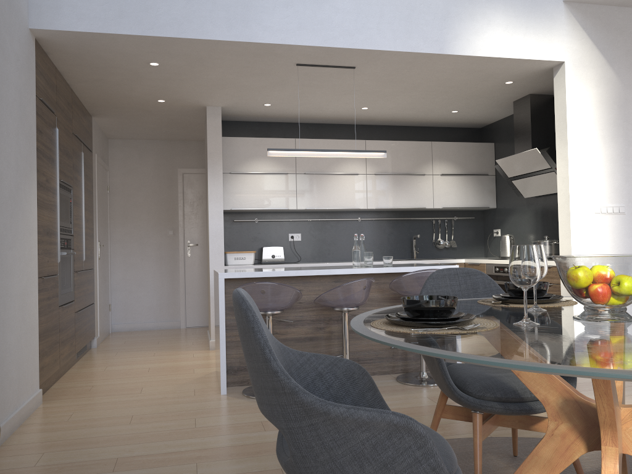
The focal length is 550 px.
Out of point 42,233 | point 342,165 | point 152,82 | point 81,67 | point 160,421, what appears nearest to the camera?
point 160,421

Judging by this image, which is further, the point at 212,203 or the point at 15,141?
the point at 212,203

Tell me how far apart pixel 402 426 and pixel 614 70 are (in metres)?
4.51

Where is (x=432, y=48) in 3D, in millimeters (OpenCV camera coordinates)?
(904, -1464, 4251)

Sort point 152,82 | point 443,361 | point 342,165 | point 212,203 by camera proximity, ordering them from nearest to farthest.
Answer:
point 443,361 < point 152,82 < point 212,203 < point 342,165

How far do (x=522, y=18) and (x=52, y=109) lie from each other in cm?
377

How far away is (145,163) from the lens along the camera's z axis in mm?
7209

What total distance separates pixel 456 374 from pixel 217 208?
3860mm

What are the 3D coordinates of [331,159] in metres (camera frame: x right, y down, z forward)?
(0.18, -0.88, 6.21)

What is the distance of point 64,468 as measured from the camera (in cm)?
256

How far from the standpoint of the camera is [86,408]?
140 inches

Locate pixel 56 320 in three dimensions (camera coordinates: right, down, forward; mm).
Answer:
(-1991, 642, 4199)

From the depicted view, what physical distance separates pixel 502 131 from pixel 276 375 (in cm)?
595

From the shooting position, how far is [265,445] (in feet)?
9.17

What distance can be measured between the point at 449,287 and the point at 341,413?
1.48 metres

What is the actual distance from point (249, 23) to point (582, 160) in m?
2.89

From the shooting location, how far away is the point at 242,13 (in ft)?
12.9

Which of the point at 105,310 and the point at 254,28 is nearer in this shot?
the point at 254,28

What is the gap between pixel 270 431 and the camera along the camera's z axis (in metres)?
3.02

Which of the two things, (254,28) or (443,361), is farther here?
(254,28)

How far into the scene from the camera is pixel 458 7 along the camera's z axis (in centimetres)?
431

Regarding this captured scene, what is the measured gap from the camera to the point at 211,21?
153 inches

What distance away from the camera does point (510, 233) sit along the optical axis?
637 cm
